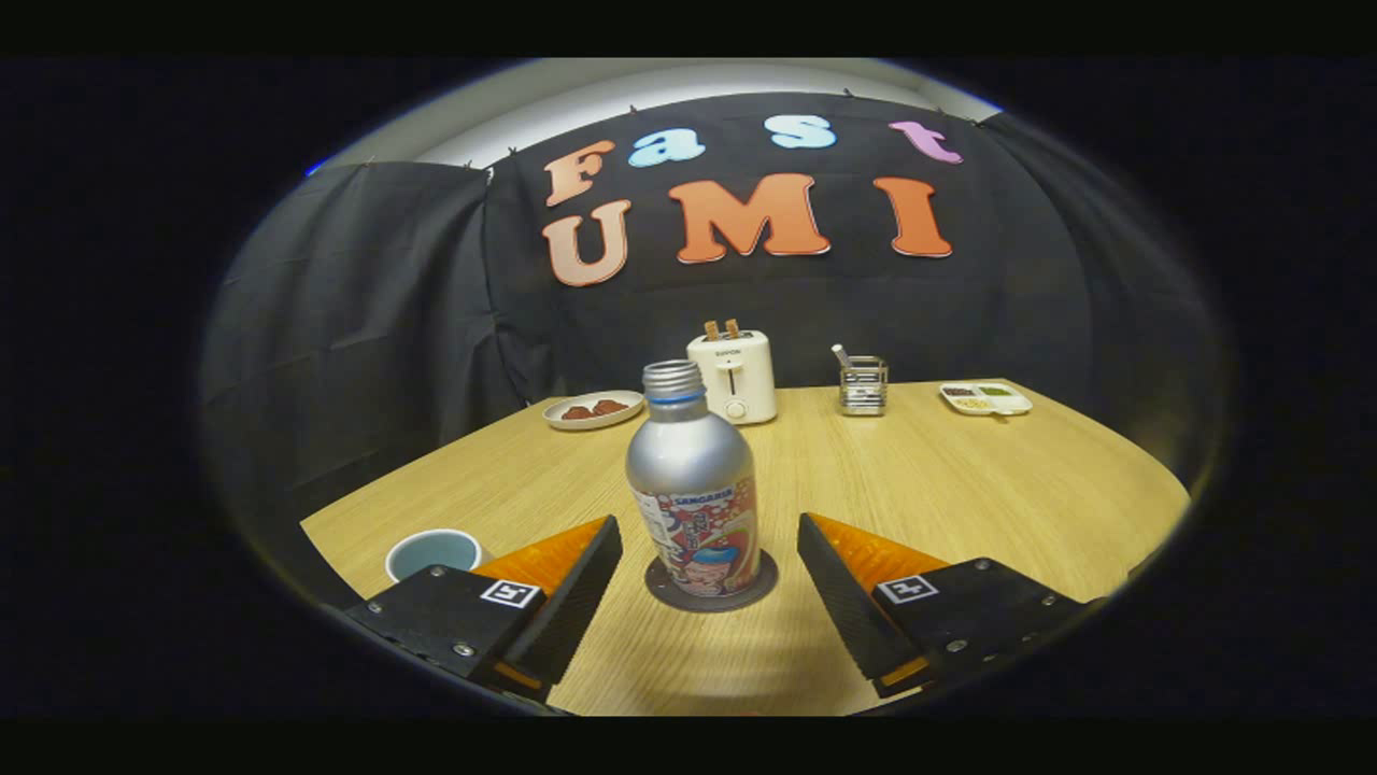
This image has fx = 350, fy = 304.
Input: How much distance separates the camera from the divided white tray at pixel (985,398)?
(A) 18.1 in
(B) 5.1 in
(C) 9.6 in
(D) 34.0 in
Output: A
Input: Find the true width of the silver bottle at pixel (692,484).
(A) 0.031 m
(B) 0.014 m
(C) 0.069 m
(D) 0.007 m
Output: C
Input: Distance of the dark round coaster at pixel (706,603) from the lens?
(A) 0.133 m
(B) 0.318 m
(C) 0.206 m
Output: C
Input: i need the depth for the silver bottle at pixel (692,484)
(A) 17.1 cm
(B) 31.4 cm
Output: A
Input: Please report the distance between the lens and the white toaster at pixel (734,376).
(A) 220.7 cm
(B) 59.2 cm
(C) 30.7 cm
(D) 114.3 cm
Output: B
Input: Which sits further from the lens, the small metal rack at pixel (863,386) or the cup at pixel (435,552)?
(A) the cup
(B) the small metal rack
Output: B
